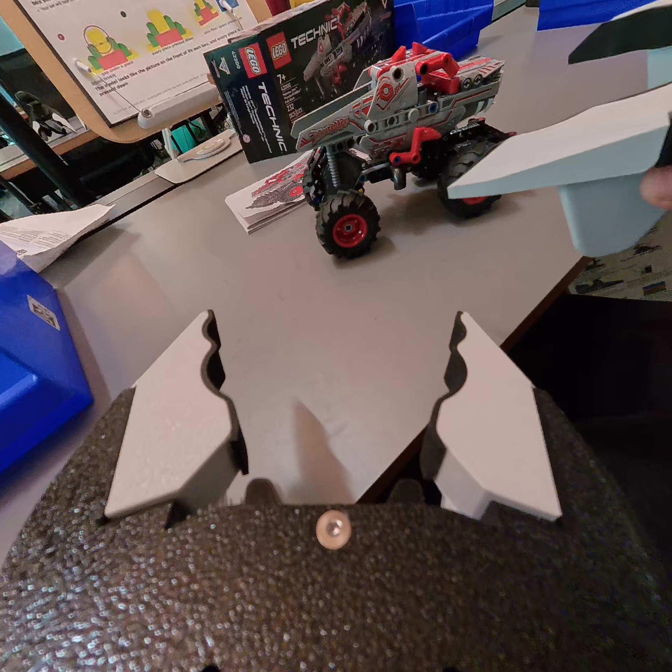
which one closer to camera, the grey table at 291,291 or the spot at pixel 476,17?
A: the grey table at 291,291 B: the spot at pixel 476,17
A
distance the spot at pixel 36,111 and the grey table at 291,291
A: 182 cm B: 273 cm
A
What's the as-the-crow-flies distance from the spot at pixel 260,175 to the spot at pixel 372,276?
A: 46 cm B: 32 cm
B
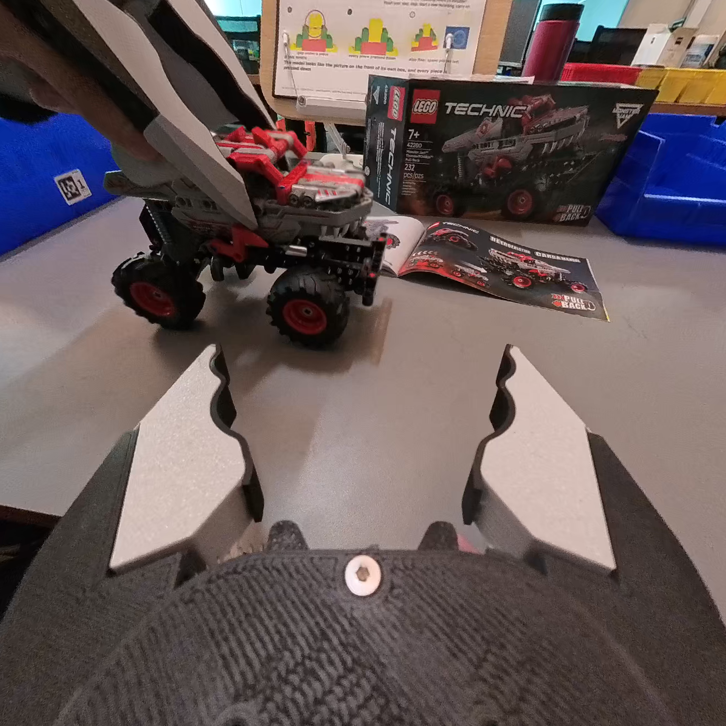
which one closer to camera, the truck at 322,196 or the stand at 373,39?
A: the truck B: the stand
A
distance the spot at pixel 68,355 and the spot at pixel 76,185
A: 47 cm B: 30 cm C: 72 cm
B
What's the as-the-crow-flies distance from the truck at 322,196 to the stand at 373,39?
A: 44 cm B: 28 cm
A
